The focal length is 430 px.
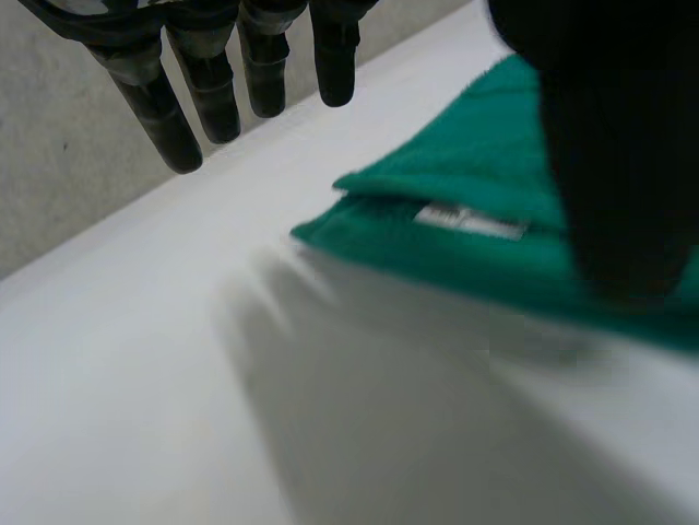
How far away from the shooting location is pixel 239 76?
23.85 inches

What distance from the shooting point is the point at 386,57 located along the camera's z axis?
2.176 feet

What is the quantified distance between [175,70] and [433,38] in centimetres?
37.1

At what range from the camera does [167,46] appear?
55.6 cm

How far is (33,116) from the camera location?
1.697 ft

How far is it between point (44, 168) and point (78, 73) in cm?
12.6

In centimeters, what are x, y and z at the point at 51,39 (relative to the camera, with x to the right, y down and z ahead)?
(-35.4, -26.8, 50.3)

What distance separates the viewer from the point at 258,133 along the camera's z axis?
23.31 inches

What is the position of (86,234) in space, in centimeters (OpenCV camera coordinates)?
(-33.6, -4.0, 54.2)

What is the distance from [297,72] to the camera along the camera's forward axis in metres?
0.645

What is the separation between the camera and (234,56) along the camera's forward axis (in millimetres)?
596

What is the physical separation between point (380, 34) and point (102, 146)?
45.1cm

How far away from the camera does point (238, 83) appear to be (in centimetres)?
60.8

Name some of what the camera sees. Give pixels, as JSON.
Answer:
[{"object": "white label", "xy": [470, 222]}]
